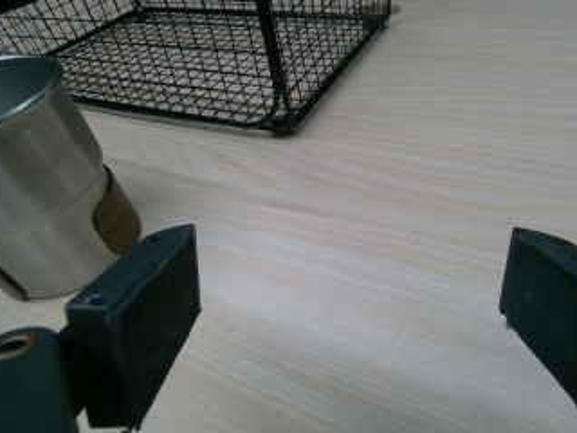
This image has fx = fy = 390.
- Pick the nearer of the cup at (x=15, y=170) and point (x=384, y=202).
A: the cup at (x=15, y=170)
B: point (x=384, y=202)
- A
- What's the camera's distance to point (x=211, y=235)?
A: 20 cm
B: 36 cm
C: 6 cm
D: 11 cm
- A
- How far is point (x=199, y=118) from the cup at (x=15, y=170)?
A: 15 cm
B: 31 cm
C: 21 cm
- A
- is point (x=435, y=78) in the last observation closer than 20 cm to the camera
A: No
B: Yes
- A
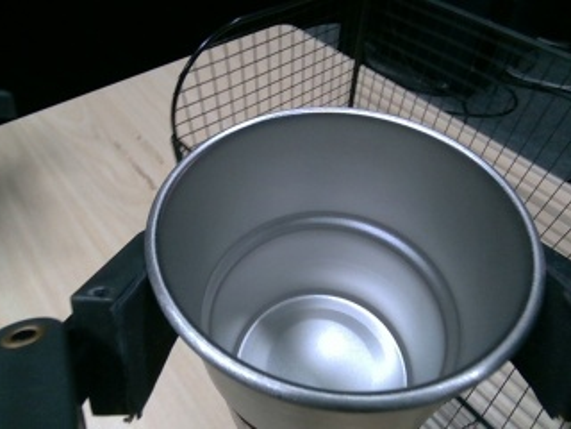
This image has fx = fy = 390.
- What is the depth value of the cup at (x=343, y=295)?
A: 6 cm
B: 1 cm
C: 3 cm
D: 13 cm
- D
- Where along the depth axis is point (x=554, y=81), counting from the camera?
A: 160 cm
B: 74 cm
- A
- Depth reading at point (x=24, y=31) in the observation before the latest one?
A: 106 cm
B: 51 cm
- B
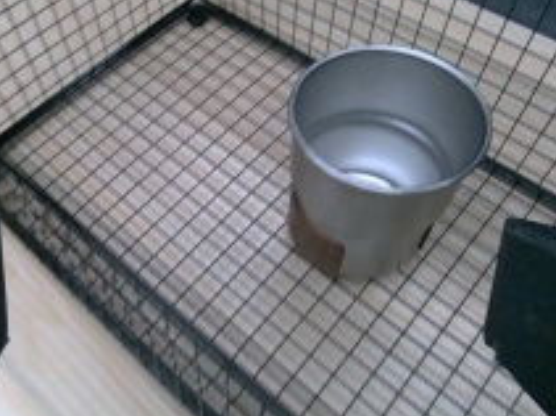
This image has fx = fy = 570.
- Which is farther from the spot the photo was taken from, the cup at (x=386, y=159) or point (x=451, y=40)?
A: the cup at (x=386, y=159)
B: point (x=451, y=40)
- B
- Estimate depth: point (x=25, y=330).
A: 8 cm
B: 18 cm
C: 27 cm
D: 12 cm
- C
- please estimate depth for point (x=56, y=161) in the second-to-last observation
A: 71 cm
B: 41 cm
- B
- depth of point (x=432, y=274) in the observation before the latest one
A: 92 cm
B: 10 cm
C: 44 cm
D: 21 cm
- B
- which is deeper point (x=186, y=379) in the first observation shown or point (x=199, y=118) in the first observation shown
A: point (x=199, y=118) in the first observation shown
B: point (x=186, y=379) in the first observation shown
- A
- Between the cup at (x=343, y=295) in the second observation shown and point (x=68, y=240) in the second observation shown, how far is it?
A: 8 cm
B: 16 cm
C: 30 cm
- C
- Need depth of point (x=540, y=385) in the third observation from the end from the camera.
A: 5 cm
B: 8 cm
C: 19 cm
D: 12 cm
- D
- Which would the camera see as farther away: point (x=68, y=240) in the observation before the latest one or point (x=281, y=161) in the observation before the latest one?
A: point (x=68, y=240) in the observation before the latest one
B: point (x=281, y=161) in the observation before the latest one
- A
